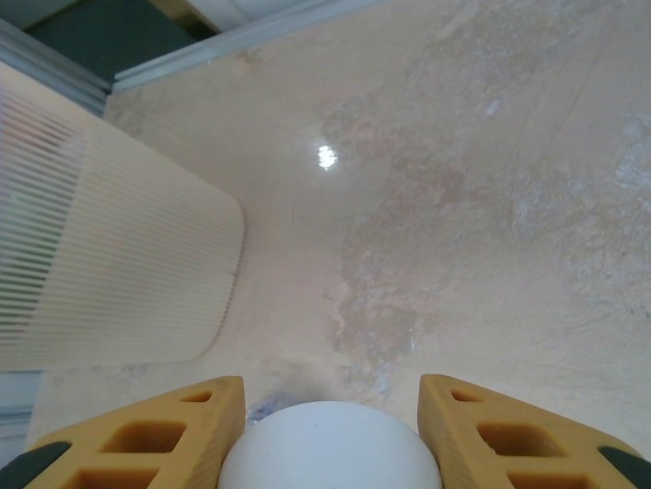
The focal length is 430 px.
Operator: Let me know the depth of point column 276, row 14. Round it.
Robot: 57 cm
Operator: what is distance between point column 276, row 14 and point column 225, row 60
Round it.
Robot: 9 cm
Operator: Point column 191, row 322 and point column 483, row 42: distance? Round it.
Robot: 39 cm
